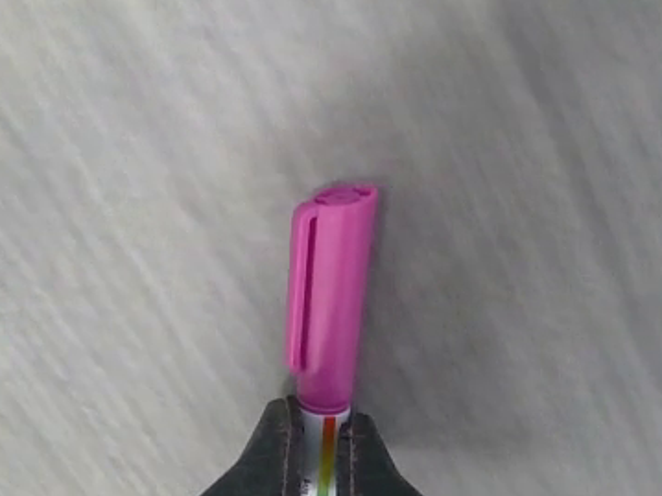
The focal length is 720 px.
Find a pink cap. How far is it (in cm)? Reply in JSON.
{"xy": [331, 224], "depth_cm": 12.5}
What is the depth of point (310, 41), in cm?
12.4
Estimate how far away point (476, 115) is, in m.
0.125
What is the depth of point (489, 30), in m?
0.120
